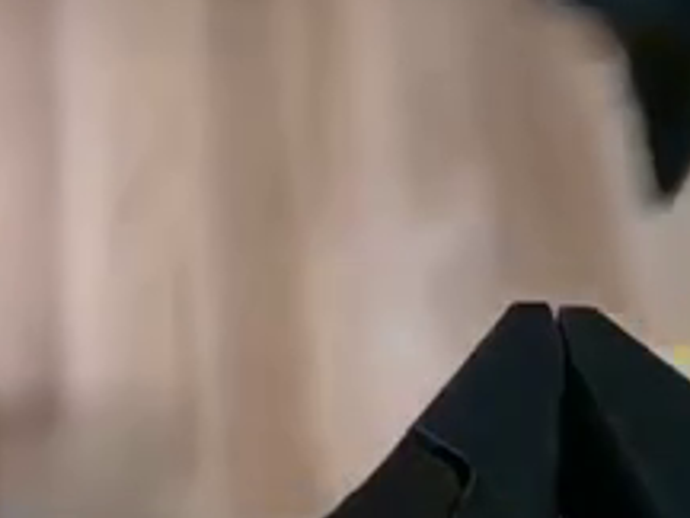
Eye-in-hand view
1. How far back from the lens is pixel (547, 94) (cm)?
approx. 43.7cm
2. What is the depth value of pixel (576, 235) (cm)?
approx. 41.9cm
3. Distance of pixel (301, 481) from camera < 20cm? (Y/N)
N
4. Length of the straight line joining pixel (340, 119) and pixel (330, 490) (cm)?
approx. 15.0cm
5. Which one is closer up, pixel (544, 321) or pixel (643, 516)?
pixel (643, 516)
